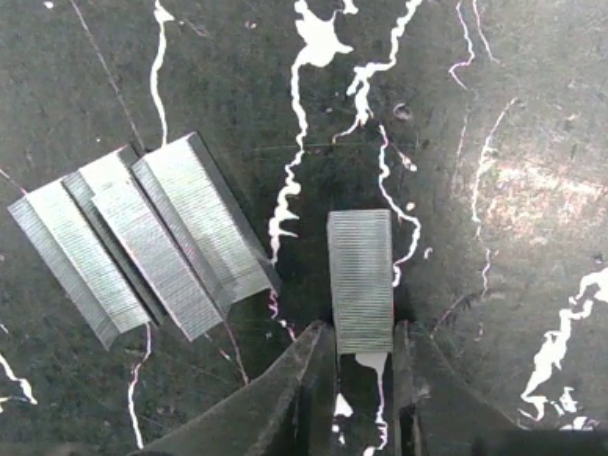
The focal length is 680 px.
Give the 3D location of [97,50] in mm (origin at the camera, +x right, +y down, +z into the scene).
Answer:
(-38, -33, 135)

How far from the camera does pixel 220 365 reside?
0.517 ft

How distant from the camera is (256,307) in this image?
15.1 centimetres

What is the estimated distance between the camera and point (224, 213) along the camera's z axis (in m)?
0.139

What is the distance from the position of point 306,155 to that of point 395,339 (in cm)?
4.2

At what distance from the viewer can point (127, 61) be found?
13.6 centimetres

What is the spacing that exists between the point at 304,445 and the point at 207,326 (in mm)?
38

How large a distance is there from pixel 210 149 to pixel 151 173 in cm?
1.3

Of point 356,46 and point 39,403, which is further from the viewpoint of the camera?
point 39,403

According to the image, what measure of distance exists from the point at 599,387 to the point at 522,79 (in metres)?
0.075

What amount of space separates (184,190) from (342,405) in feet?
0.202

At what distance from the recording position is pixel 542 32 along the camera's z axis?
12.5 centimetres

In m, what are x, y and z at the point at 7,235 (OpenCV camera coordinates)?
(-0.061, 0.002, 0.151)

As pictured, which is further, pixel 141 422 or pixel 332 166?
pixel 141 422

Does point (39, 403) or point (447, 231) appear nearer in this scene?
point (447, 231)

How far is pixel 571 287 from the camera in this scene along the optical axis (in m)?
0.142

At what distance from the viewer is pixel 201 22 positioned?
0.131 metres

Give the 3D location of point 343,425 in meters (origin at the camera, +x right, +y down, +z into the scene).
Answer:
(0.010, 0.047, 0.160)

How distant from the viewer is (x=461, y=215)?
0.139 meters

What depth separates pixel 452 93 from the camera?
0.131 meters
